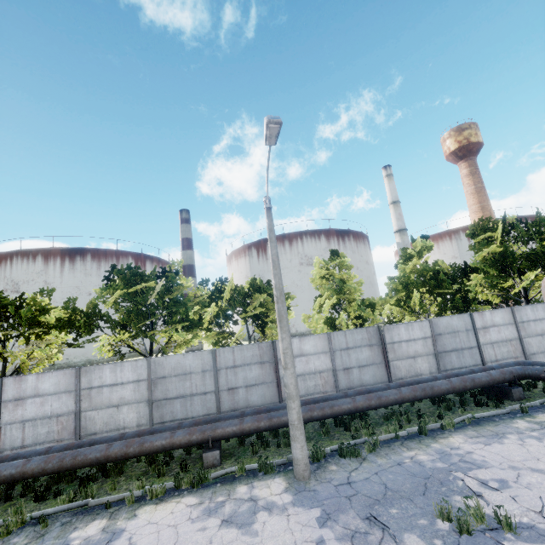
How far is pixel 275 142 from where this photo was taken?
828cm

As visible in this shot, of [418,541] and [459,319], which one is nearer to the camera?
[418,541]

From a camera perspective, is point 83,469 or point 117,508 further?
point 83,469

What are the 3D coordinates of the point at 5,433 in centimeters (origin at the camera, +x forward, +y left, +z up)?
(1100, 1078, -651)

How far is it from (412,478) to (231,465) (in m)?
5.66

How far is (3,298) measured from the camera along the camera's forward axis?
15.6m

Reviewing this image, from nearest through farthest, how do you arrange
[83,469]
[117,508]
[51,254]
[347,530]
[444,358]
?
[347,530] < [117,508] < [83,469] < [444,358] < [51,254]

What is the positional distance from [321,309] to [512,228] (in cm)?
1615

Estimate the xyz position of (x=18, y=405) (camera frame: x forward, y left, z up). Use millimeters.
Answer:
(11258, 10501, -5506)

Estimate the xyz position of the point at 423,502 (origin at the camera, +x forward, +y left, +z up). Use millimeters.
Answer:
(6367, -3532, -5382)

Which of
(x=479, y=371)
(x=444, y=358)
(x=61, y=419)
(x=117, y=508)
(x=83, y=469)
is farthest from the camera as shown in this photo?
(x=444, y=358)

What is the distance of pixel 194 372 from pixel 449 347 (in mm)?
13570

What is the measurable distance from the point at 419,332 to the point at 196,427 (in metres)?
12.0

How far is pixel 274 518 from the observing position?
6547 mm

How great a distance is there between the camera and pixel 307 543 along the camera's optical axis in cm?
568

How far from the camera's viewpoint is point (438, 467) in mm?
7750

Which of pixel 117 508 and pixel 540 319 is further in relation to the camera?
pixel 540 319

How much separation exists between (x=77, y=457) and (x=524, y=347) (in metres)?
22.0

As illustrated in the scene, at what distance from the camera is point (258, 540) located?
5934 millimetres

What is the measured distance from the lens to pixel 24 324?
595 inches

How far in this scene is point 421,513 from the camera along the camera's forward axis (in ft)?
19.8

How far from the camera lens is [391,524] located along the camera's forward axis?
5.81 metres

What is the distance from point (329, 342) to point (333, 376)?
1666mm
